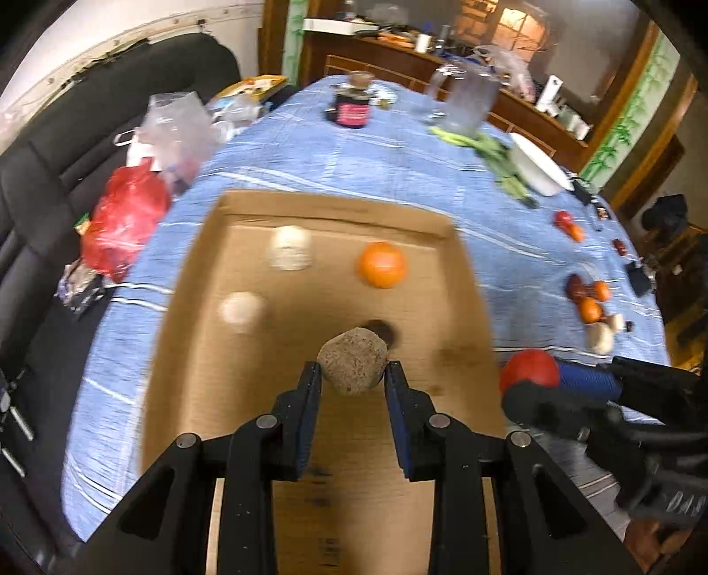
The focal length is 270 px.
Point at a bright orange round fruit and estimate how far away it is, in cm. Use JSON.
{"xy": [382, 264], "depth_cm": 19.5}
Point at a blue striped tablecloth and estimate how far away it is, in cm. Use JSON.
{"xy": [354, 155], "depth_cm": 30.5}
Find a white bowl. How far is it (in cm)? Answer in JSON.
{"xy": [538, 166], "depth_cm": 32.3}
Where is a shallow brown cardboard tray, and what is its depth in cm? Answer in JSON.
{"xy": [336, 205], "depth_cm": 21.2}
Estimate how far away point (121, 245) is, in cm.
39.9
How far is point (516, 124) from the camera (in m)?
0.701
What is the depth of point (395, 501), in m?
0.134
